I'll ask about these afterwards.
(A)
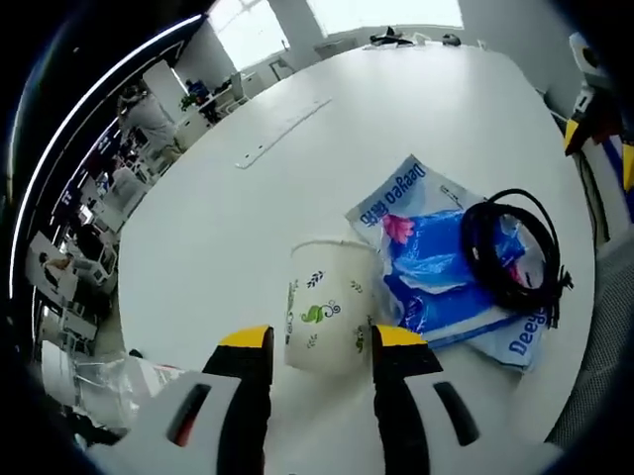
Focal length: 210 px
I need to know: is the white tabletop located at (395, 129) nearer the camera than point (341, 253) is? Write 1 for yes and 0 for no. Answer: 0
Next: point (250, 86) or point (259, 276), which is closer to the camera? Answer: point (259, 276)
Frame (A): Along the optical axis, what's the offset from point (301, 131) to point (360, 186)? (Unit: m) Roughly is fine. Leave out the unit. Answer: -0.14
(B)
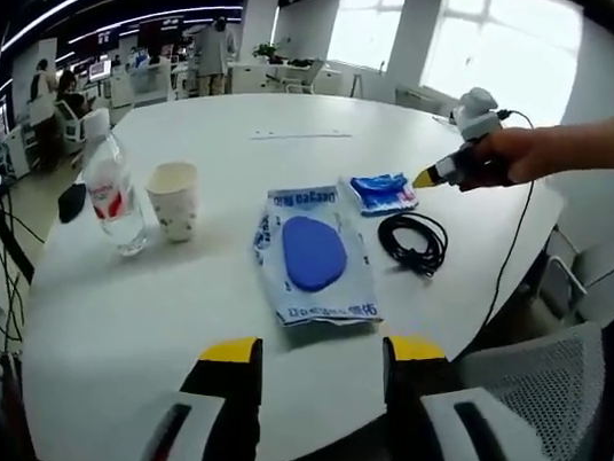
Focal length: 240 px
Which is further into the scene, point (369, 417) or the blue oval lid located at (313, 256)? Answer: blue oval lid located at (313, 256)
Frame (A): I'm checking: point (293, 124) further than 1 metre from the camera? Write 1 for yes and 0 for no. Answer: 0
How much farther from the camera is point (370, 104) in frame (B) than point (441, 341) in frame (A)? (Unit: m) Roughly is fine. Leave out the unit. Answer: 1.02
